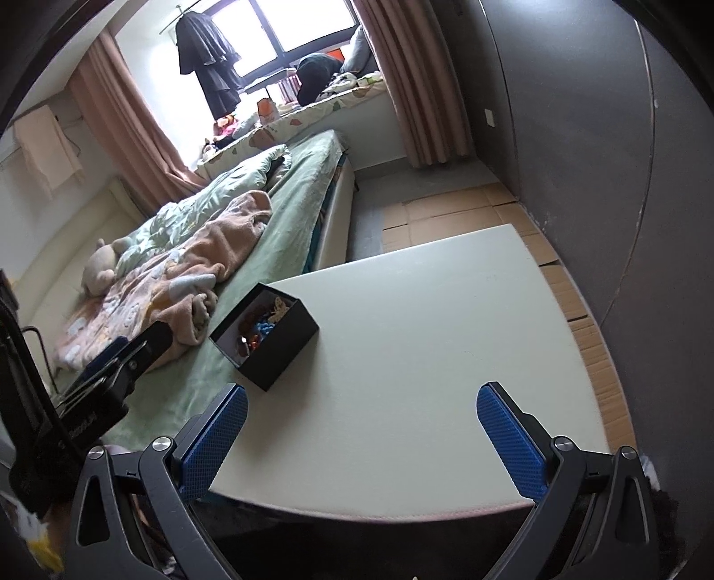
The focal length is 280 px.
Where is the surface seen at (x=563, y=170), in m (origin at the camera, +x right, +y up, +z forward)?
(0.619, 0.418, 0.594)

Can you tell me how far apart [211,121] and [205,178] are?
853 millimetres

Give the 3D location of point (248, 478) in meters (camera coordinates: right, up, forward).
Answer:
(-0.128, -0.195, 0.249)

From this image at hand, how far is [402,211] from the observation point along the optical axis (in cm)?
135.5

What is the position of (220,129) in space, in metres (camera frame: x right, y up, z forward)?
(-1.357, 1.718, 1.993)

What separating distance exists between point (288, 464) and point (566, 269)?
0.990 meters

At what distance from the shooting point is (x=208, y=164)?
5.418 ft

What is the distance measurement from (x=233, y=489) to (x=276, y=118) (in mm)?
2023

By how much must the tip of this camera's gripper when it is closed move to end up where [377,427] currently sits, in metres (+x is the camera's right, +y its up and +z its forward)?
(0.015, -0.082, 0.123)

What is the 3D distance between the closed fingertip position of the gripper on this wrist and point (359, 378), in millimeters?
175

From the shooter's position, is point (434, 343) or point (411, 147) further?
point (411, 147)

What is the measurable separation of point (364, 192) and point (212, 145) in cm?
146.7

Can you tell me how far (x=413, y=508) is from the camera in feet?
0.606

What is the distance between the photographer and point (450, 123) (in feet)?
4.351

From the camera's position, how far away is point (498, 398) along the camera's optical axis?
0.089 m

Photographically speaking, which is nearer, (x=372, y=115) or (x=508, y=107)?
(x=508, y=107)

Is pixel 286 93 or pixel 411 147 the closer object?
pixel 411 147

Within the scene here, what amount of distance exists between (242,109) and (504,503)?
2974 mm

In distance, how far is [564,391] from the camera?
0.195m

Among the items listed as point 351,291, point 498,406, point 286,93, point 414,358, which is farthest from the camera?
point 286,93

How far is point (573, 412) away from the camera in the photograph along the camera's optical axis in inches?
7.02

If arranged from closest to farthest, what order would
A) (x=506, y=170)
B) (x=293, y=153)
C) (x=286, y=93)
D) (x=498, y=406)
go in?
(x=498, y=406) < (x=506, y=170) < (x=293, y=153) < (x=286, y=93)

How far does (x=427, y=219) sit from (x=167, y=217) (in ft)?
4.133

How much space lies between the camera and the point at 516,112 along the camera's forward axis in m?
0.723

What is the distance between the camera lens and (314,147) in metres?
1.182

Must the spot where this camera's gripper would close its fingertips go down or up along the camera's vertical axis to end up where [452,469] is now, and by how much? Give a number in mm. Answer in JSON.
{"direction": "down", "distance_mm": 104}

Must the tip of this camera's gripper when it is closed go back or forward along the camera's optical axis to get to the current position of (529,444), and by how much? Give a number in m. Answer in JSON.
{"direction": "back", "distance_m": 0.065}
